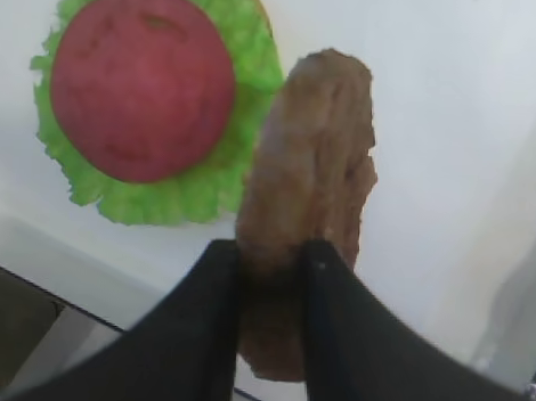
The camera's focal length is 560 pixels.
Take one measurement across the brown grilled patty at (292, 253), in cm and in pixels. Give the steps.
Real size ≈ 7.7 cm
Opposite edges: (260, 377), (345, 55)
Size in pixels = √((345 - 260)² + (377 - 55)²) = 333 px
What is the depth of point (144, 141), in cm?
24.7
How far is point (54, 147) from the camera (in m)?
0.266
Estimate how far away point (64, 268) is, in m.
0.286
